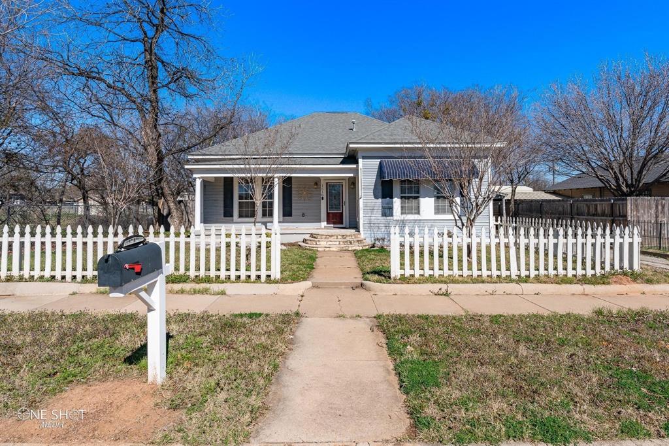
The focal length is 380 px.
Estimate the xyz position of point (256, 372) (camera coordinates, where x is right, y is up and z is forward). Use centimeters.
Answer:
(-77, -147, 369)

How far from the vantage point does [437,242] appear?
777 centimetres

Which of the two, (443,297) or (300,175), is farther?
(300,175)

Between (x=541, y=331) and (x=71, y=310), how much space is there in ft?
22.6

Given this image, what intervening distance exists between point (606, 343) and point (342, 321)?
331 cm

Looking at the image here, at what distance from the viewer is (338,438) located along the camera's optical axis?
269 cm

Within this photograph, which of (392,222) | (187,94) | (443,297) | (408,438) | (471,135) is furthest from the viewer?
(187,94)

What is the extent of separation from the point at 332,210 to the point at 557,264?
1050 cm

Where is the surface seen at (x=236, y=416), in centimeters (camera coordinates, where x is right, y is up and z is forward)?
(-76, -151, 293)

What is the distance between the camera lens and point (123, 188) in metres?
12.3

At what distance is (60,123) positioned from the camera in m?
15.7

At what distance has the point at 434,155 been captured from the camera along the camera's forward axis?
10938 millimetres

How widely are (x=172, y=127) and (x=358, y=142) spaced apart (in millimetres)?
13878

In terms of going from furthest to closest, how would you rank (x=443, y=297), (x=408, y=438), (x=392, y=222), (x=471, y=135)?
(x=392, y=222) > (x=471, y=135) > (x=443, y=297) > (x=408, y=438)

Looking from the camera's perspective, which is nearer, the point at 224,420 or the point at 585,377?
the point at 224,420

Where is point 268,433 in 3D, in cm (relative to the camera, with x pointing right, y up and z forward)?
(-48, -154, 276)

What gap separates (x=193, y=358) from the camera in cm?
402

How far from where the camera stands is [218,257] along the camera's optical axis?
420 inches

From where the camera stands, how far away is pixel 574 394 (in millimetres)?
3229

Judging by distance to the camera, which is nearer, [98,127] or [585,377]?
[585,377]

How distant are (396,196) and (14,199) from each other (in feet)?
51.7

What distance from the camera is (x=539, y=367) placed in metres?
3.75

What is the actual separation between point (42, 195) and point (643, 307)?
21.1 meters
